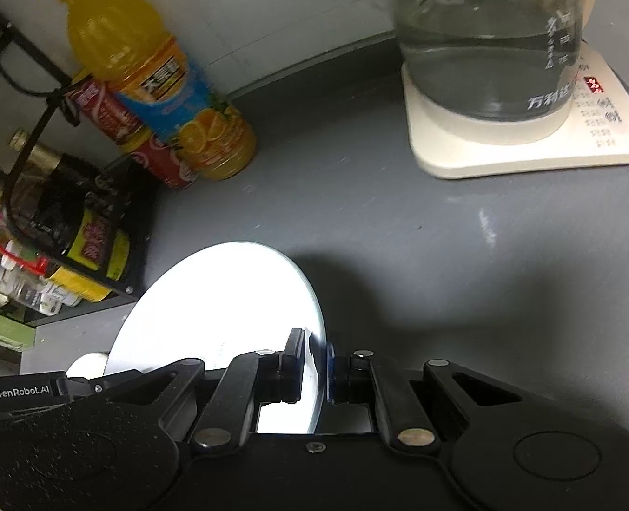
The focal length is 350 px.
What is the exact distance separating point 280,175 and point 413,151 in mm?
134

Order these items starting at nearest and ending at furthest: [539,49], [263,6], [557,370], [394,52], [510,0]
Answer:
[510,0]
[539,49]
[557,370]
[263,6]
[394,52]

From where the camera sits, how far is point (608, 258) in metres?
0.185

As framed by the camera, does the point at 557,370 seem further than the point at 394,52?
No

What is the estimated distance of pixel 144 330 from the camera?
195mm

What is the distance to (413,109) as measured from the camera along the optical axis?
0.275 metres

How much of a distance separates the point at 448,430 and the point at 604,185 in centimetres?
26.4

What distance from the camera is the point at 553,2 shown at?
117 mm

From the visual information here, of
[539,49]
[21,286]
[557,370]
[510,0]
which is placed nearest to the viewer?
[510,0]

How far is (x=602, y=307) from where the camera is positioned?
0.176 metres

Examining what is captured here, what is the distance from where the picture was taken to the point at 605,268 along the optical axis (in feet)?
0.601

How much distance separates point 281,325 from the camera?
0.172m

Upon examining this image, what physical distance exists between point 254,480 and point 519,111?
24.7cm

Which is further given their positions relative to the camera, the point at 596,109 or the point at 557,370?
the point at 596,109

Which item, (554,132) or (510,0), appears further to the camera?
(554,132)

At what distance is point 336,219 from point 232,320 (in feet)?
0.460

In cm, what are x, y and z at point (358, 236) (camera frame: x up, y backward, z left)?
(1.6, -27.9, -3.5)

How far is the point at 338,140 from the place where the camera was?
1.088ft

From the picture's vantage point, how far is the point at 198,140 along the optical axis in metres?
0.317

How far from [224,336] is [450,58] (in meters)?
0.222

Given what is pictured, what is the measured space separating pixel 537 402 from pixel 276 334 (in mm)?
133

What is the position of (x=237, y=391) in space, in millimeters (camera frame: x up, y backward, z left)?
(-31, -73, 18)

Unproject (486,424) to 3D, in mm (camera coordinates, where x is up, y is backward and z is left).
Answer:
(-33, -56, -34)
